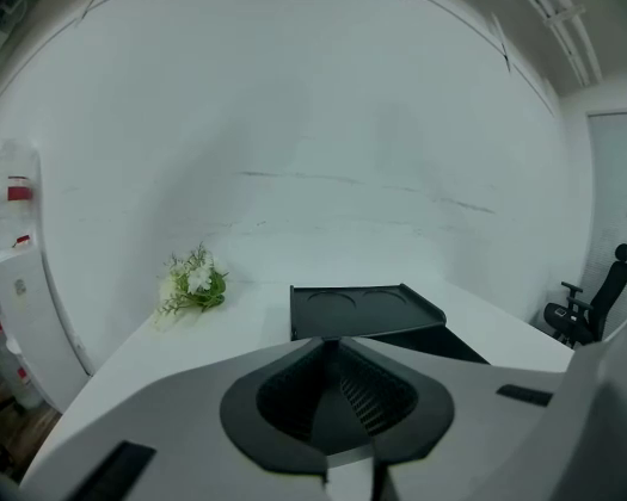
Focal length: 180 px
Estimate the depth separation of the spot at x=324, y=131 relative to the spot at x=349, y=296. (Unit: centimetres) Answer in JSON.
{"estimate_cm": 11.4}

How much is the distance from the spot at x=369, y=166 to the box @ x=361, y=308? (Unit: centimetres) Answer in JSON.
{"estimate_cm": 39.4}

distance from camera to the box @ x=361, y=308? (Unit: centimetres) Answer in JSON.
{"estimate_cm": 28.3}

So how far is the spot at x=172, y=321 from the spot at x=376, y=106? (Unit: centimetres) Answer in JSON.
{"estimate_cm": 74.0}

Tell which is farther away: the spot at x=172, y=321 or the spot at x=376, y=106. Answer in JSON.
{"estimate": "spot at x=376, y=106"}

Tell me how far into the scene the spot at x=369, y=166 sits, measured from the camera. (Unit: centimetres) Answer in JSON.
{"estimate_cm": 47.0}

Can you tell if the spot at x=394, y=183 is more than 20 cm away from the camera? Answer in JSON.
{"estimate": true}

